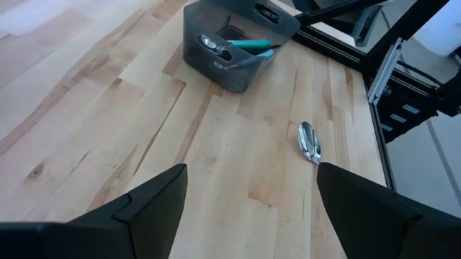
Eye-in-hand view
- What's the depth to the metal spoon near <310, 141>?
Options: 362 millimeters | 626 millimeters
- 362 millimeters
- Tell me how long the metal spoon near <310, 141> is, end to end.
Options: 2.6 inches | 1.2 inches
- 2.6 inches
